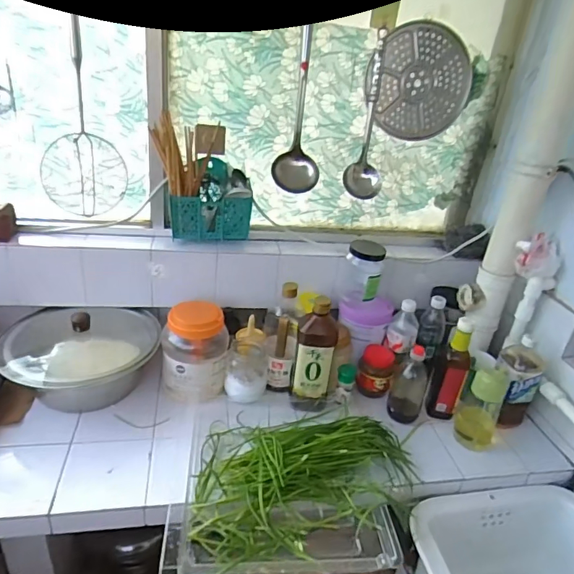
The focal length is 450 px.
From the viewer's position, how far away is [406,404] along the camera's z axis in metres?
1.002

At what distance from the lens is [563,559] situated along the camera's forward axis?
0.877 m

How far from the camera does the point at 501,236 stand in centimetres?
101.3

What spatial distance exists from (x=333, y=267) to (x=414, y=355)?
0.288 metres

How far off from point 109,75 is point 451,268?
90.5 centimetres

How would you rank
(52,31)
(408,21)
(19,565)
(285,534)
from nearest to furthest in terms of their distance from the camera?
(285,534) → (52,31) → (408,21) → (19,565)

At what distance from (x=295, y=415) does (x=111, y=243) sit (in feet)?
1.854

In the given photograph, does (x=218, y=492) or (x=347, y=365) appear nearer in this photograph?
(x=218, y=492)

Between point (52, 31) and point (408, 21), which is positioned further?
point (408, 21)

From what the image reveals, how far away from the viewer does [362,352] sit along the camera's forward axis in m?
1.075

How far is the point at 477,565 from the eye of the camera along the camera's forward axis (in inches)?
39.52

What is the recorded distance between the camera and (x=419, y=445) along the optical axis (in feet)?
3.235

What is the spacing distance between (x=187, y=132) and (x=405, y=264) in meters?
0.646

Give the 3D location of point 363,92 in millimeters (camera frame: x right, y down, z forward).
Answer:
(176, -449, 1033)

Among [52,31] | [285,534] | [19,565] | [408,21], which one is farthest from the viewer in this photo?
[19,565]

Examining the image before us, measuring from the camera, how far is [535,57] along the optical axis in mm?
1052

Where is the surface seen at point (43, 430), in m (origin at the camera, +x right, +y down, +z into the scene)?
(-0.498, 0.293, 0.915)

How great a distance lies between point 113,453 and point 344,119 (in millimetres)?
877

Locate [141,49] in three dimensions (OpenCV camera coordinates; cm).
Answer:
(-29.6, -48.4, 91.0)

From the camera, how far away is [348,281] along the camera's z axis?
1097mm

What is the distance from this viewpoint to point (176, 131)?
38.95 inches

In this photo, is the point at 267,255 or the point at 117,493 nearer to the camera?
the point at 117,493

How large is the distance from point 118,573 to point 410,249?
115.8 centimetres
